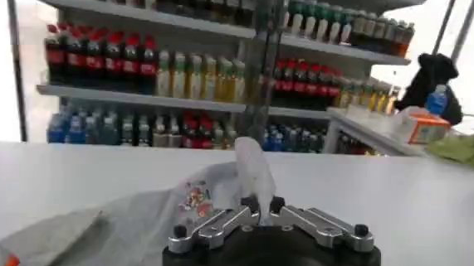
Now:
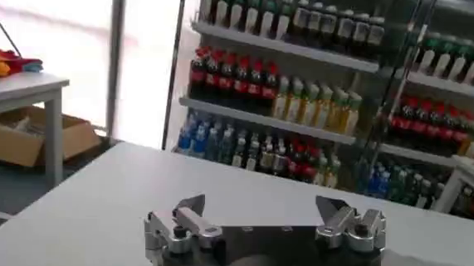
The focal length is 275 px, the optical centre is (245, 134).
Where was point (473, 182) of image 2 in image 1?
[348, 130]
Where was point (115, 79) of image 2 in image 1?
out of view
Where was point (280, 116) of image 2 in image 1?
[165, 93]
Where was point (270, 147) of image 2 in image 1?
[161, 127]
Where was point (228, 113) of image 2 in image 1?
[104, 96]
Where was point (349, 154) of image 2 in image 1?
[242, 122]
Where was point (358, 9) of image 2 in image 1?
out of view
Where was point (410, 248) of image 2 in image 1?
[279, 190]
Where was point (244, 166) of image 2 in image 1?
hidden
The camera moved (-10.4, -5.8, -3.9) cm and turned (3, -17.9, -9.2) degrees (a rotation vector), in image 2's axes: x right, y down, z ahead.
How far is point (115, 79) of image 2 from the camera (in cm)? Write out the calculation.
In image 1: out of view, so can't triangulate
Depth ≈ 201.4 cm
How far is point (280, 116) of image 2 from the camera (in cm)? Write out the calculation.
In image 1: (165, 93)
Lens distortion: small
With the camera's turn undone = (165, 93) rotated by (-3, 17.9, 9.2) degrees = (259, 104)
Parallax in x = 259 - 280 = -21 px
Pixels from centre = 259 - 245 = 14 px
Depth = (focal length × move right - pixels from centre × move ahead) / parallax = (275 × (-10.4) - 14 × (-3.9)) / (-21) = (-2860 - (-54.6)) / (-21) = -2805.4 / (-21) = 133.6 cm
